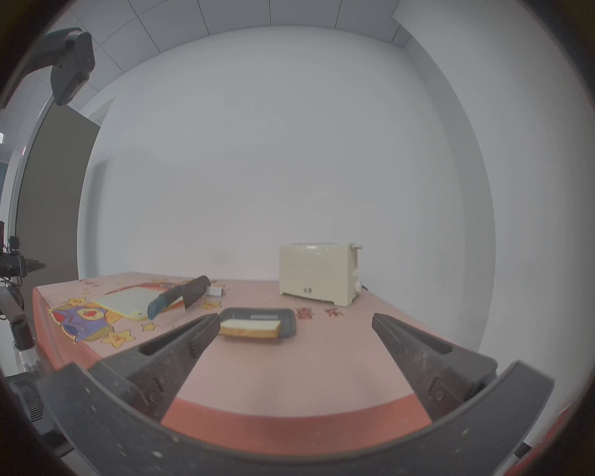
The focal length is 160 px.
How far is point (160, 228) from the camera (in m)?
0.663
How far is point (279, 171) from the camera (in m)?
0.700
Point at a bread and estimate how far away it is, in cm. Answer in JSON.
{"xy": [238, 328], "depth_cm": 21.2}
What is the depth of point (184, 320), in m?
0.279
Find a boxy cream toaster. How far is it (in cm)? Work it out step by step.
Location: (321, 271)
Edge pixels: (319, 299), (321, 243)
Apparent size = √((321 − 319)² + (299 − 243)²) = 56 px
True size ≈ 14.5 cm
Depth = focal length × true size / apparent size = 160 × 14.5 / 56 = 41.4 cm
